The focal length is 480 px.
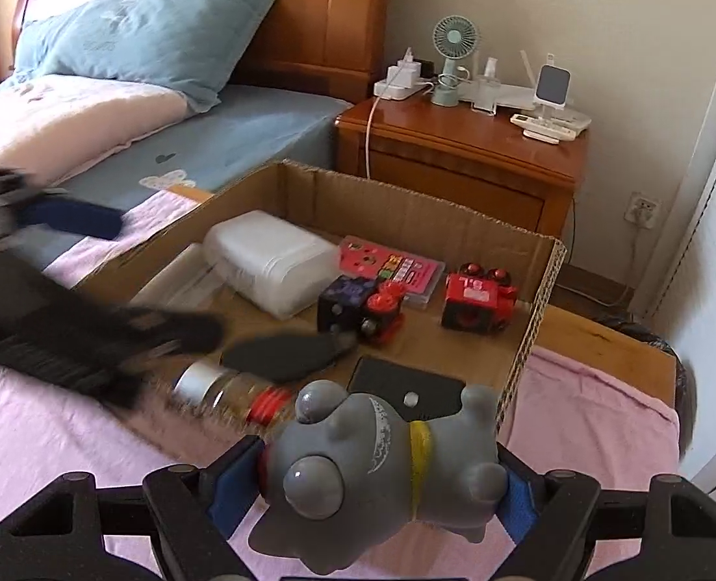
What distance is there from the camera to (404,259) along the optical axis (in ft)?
1.268

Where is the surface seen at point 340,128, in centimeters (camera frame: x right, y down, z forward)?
(-3.5, -32.0, 91.9)

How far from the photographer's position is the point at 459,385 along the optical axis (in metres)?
0.277

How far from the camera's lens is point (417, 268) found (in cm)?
37.9

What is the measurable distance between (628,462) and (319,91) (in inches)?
40.98

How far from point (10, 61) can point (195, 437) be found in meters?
2.533

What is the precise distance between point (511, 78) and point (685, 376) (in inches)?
30.69

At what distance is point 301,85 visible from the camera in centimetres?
109.2

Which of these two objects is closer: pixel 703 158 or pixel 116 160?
pixel 116 160

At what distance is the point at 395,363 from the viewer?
0.290m

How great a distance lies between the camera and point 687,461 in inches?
24.10

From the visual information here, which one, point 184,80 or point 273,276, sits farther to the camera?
point 184,80

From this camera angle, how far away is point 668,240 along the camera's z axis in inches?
41.94

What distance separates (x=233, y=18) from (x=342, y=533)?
1.129m

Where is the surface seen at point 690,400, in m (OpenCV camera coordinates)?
(0.597, 0.184, 0.702)

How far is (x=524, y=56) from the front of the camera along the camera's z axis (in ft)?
3.332

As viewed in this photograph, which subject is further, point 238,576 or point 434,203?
point 434,203

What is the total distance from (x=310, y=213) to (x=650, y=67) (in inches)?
38.22

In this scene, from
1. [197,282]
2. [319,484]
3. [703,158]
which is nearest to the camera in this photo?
[319,484]

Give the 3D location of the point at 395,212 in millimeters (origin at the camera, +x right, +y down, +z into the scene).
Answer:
(30, -64, 389)

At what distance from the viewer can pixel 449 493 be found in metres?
0.108

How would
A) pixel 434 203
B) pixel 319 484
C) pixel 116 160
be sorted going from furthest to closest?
pixel 116 160
pixel 434 203
pixel 319 484

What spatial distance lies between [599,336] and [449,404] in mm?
174
